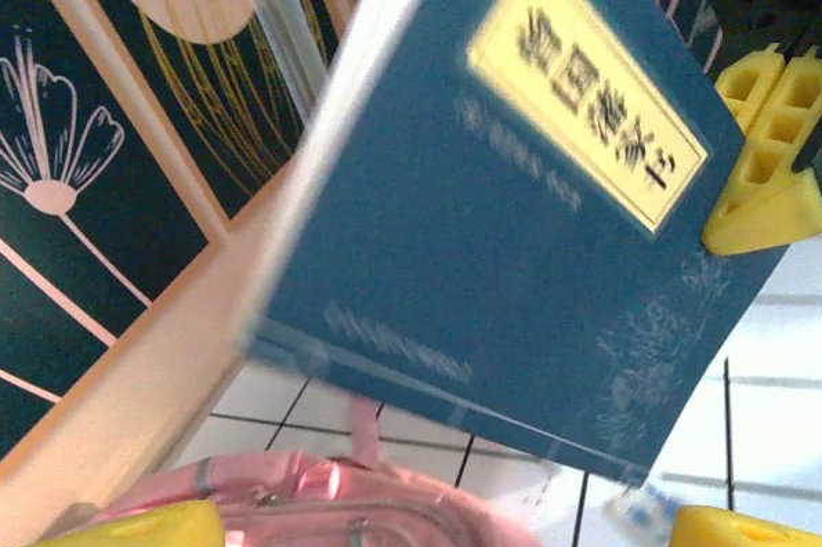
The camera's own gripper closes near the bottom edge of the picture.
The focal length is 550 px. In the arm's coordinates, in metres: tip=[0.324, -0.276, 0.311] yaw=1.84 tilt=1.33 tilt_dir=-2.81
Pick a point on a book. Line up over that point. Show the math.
Book: pixel (510, 235)
Where the gripper would land: below the image
Error right in the image ≈ 0.020 m
Error up in the image ≈ 0.085 m
Image right, in the arm's axes = (cos(yaw), sin(yaw)) = (cos(1.84), sin(1.84)) = (-0.266, 0.964)
Image up, in the arm's axes = (-sin(yaw), cos(yaw)) = (-0.964, -0.266)
Move = error right · image right + error up · image up = 0.020 · (-0.266, 0.964) + 0.085 · (-0.964, -0.266) = (-0.087, -0.003) m
New position = tip + move = (0.324, -0.276) + (-0.087, -0.003) = (0.237, -0.279) m
Length of the move = √((-0.087)² + (-0.003)²) = 0.087 m
Lined up to begin with (within 0.02 m)? 0.087 ≥ 0.02, so no
